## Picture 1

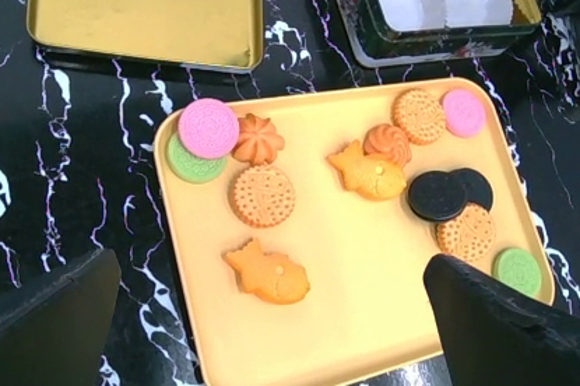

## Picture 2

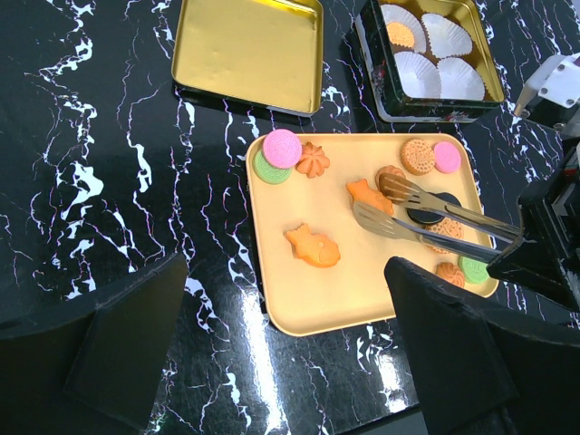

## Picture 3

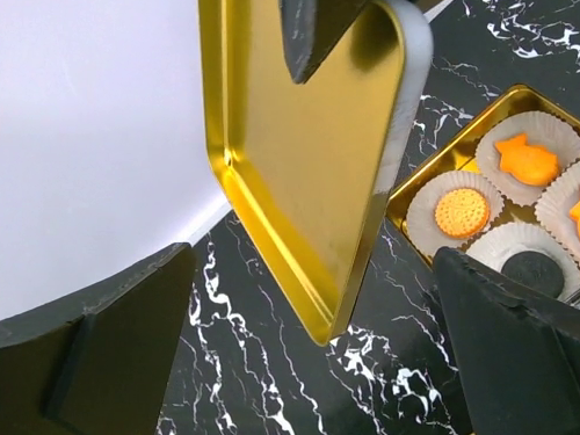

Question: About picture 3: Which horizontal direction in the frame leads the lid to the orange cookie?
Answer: right

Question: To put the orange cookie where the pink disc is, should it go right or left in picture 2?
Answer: left

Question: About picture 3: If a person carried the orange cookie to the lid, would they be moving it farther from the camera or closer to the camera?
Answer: closer

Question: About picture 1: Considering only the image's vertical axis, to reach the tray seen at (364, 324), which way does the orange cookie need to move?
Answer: down

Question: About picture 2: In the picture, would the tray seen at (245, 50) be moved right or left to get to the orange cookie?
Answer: right

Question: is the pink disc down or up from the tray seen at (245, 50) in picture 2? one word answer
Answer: down

